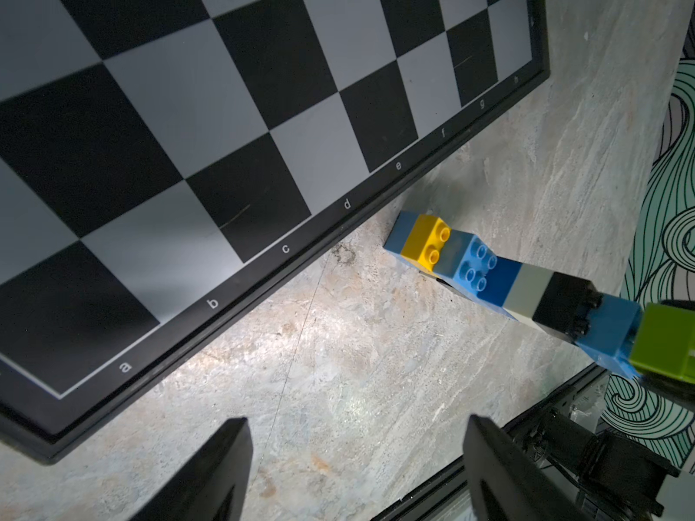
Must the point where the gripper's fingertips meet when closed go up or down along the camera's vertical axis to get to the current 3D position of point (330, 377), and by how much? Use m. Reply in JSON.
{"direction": "down", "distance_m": 0.033}

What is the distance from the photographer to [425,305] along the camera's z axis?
0.265 meters

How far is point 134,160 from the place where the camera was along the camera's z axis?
0.109 metres

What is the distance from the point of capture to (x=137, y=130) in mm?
107

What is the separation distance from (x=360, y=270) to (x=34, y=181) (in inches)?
6.59

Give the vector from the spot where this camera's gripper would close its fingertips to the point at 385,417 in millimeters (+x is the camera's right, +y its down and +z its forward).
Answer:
(33, 85, 175)

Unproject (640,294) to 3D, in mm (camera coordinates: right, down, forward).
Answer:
(591, 64, 566)

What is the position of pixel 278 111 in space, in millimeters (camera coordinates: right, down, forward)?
(-30, -61, 130)

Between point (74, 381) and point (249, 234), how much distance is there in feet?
0.270

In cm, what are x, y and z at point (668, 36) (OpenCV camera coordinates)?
(46.1, -30.1, 41.0)

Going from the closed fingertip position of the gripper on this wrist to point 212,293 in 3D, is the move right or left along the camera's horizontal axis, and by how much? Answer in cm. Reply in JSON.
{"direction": "left", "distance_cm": 6.3}

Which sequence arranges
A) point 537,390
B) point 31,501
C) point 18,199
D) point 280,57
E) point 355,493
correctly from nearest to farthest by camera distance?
point 18,199 → point 280,57 → point 31,501 → point 355,493 → point 537,390

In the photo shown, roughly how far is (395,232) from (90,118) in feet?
0.572

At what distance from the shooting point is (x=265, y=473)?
0.700 feet

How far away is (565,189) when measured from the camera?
0.350 meters

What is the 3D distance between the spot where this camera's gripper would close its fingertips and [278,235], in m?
0.086

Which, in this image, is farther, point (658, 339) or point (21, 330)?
point (658, 339)

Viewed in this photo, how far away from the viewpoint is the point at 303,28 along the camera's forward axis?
0.420ft

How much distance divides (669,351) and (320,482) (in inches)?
9.95

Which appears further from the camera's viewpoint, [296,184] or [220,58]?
[296,184]

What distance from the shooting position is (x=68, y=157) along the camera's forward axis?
100mm

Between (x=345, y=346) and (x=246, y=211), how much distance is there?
134mm

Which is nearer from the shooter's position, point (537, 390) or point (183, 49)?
point (183, 49)

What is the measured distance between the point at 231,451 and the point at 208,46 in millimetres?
131

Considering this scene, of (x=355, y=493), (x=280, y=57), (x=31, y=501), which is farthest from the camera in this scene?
(x=355, y=493)

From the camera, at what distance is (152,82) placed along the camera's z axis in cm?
10.7

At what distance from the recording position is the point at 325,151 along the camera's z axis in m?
0.144
